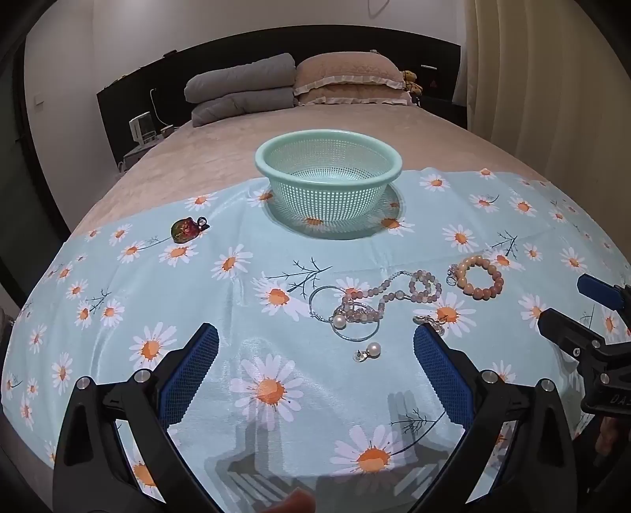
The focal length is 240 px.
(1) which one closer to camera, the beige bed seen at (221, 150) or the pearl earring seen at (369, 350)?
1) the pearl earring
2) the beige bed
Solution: 1
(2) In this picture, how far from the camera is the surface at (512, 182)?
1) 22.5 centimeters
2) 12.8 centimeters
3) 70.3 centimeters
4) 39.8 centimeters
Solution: 4
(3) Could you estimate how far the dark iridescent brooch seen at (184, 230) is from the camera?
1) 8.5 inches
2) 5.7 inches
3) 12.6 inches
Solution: 3
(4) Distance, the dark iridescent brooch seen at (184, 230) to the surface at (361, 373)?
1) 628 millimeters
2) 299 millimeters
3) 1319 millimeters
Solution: 2
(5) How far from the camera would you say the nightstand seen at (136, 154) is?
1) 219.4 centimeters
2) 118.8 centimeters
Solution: 2
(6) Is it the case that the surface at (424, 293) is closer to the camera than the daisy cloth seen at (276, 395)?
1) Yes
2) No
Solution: 2
